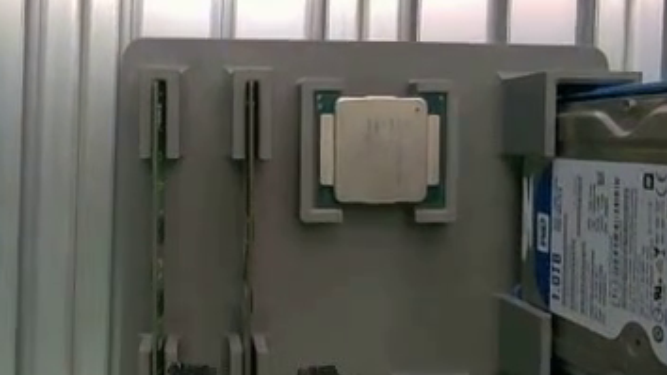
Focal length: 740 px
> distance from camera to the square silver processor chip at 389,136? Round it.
Around 12 inches
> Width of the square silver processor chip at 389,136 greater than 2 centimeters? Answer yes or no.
Yes
